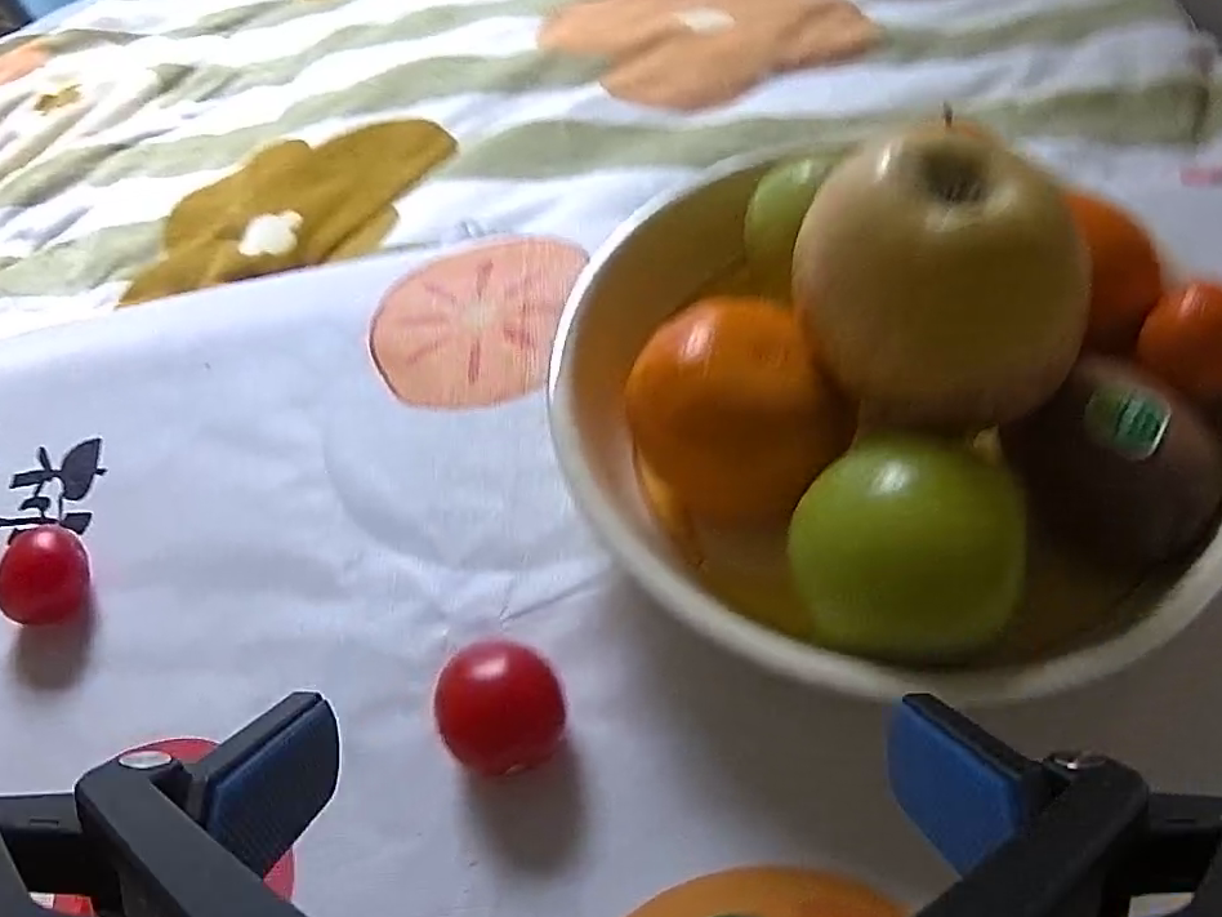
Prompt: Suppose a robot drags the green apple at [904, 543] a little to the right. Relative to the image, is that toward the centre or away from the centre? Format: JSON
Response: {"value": "away from the centre"}

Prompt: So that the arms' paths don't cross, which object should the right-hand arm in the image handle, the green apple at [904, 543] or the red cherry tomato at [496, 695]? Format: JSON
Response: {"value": "the green apple"}

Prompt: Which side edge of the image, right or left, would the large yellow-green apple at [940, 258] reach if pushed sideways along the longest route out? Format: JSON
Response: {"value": "left"}

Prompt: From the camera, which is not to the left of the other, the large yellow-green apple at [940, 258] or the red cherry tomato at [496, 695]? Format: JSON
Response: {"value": "the large yellow-green apple"}

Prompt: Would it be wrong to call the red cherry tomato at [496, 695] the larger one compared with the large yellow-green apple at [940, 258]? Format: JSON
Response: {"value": "yes"}

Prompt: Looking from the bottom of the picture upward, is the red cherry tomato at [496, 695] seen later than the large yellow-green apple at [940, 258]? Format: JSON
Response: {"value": "no"}

